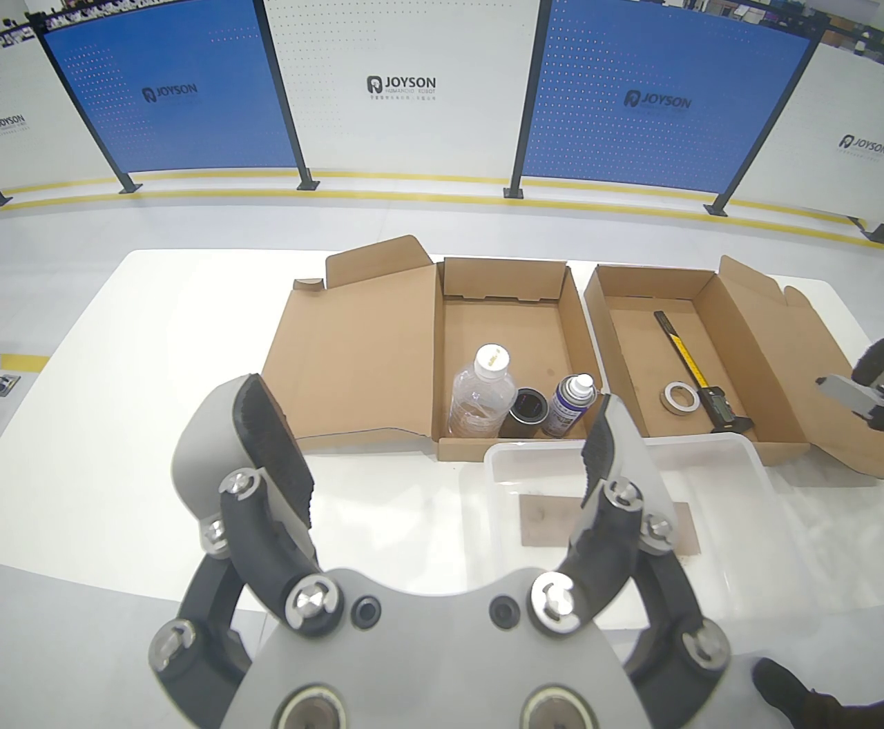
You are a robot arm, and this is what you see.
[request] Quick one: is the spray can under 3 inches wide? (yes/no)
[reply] yes
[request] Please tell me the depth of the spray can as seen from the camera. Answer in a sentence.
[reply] That's 14.6 inches.
